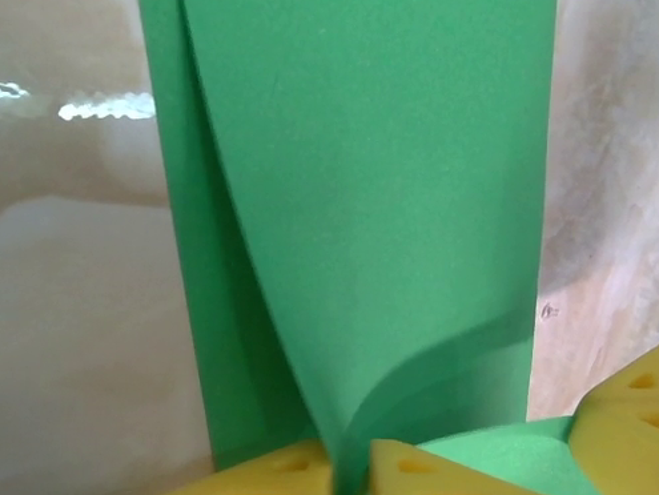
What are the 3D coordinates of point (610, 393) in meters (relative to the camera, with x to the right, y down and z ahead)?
(0.053, 0.027, 0.094)

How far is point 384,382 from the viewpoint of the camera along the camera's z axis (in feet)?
0.365

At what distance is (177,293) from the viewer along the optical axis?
0.247 feet

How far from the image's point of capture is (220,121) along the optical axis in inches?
2.86

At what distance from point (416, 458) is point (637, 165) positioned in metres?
0.164

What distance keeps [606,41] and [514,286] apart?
74mm

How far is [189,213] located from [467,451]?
81mm

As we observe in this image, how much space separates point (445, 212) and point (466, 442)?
5.0 cm

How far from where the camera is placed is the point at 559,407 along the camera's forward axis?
0.205m

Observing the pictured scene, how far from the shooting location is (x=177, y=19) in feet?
0.215

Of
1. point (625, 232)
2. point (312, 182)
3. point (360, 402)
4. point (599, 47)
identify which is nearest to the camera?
point (312, 182)

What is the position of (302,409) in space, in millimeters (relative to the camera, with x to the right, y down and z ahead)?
(-5, 31, 99)

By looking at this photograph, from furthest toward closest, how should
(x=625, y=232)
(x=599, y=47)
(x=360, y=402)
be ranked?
1. (x=625, y=232)
2. (x=599, y=47)
3. (x=360, y=402)

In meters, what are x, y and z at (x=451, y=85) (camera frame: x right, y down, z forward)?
(0.024, -0.032, 0.104)

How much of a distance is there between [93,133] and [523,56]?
96 millimetres

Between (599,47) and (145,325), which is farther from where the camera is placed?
(599,47)

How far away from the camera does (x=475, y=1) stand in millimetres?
102

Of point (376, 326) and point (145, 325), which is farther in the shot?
point (376, 326)

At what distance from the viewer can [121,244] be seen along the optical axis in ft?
0.223

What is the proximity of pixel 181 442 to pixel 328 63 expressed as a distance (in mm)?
64

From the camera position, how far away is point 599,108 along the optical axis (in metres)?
0.155

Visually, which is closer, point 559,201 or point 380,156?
point 380,156

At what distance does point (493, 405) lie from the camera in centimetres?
15.0
